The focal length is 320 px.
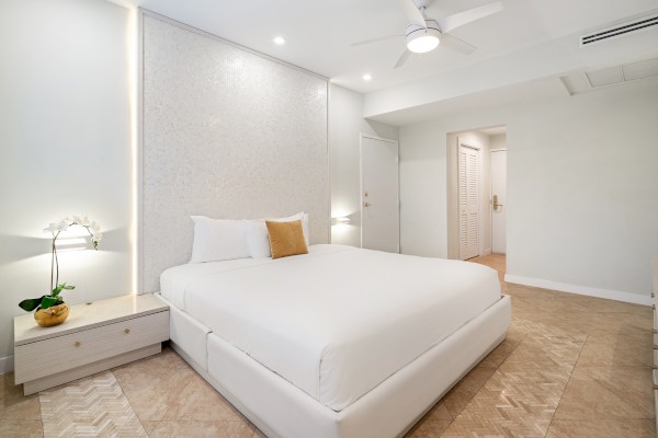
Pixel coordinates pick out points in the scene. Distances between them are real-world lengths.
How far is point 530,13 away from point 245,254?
323cm

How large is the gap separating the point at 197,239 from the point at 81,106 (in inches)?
51.1

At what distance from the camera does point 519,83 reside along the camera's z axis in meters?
3.34

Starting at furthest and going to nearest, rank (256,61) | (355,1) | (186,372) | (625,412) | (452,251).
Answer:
1. (452,251)
2. (256,61)
3. (355,1)
4. (186,372)
5. (625,412)

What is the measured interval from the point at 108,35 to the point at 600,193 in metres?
5.05

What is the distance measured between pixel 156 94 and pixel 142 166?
0.63m

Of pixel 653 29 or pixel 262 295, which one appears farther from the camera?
pixel 653 29

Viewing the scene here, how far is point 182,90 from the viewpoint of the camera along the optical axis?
9.30 feet

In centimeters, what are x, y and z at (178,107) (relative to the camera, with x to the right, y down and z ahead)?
(-133, -98, 281)

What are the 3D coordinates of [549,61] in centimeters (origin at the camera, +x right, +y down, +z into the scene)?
(216, -154, 311)

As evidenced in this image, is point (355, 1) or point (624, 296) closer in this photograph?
point (355, 1)

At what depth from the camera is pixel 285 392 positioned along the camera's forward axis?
1.32 meters

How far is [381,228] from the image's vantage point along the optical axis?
5.00 m

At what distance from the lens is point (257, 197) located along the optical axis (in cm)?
338

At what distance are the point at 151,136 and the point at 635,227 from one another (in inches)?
192

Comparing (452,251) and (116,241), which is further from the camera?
(452,251)

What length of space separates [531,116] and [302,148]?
2945 millimetres

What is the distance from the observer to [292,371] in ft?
4.38

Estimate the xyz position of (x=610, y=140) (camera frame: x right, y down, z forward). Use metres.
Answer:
(3.11, -0.87, 3.52)

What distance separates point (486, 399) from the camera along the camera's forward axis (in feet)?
5.84

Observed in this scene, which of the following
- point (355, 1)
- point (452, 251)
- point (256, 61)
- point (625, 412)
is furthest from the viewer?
point (452, 251)

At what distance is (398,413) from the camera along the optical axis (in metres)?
1.37

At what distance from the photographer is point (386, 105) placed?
4430mm
